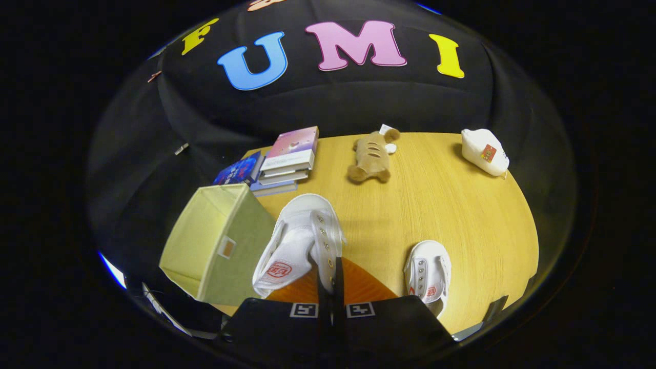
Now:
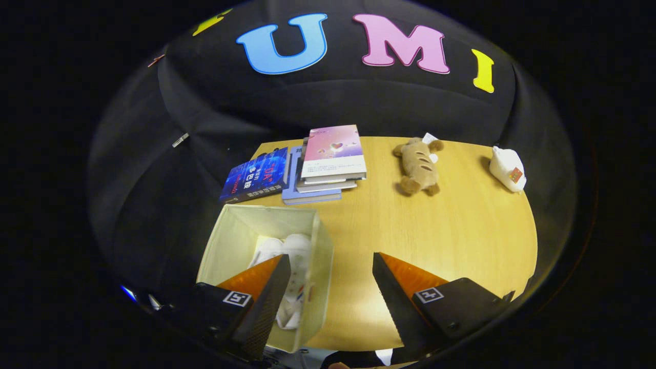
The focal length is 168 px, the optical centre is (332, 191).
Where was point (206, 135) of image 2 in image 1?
[203, 144]
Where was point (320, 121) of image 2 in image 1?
[291, 127]
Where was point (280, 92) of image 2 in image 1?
[257, 104]
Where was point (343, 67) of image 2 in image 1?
[303, 76]
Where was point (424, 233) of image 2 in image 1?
[369, 219]
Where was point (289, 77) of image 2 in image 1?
[261, 91]
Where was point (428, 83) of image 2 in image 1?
[387, 78]
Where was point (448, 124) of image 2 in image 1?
[419, 116]
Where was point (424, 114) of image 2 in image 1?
[389, 109]
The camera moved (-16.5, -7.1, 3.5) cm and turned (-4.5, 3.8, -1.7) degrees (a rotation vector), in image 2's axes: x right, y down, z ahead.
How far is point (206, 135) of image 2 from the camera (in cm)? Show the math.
In image 1: (203, 144)
Lens distortion: too large to triangulate
Depth by eye: about 63.1 cm
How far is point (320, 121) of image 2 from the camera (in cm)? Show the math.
In image 1: (291, 127)
Lens distortion: too large to triangulate
Depth by eye: about 63.6 cm
